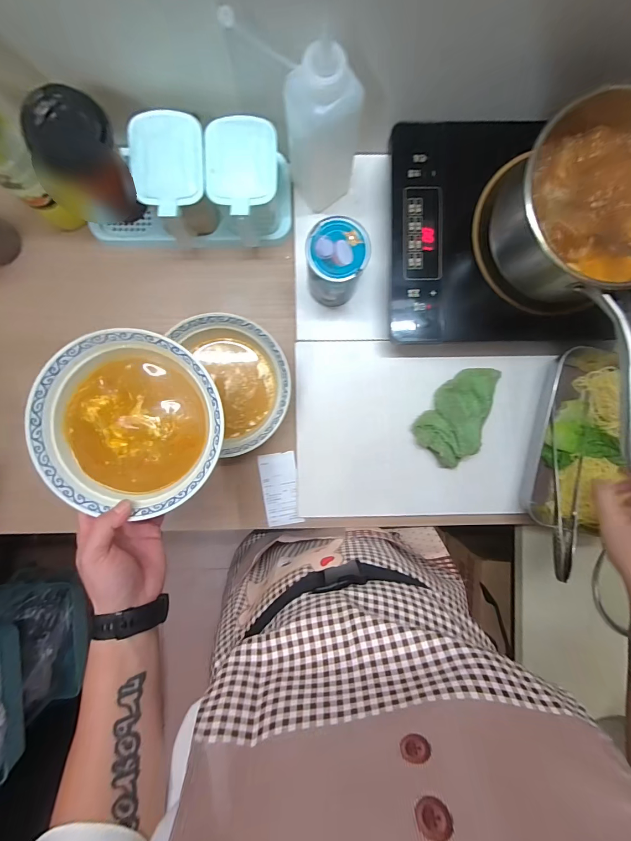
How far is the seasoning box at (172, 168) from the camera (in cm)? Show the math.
Edges: (157, 109), (183, 244)
True size ~ 17.5 cm
Size in the image = sqrt((183 - 157)**2 + (244 - 109)**2) = 137 px
Focal length ~ 350 px
Distance = focal length * true size / size in the image = 350 * 17.5 / 137 = 44.7 cm
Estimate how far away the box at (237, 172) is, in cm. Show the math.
Edges: (245, 115), (245, 245)
True size ~ 17.1 cm
Size in the image = 245 - 115 = 130 px
Distance = focal length * true size / size in the image = 350 * 17.1 / 130 = 46.0 cm
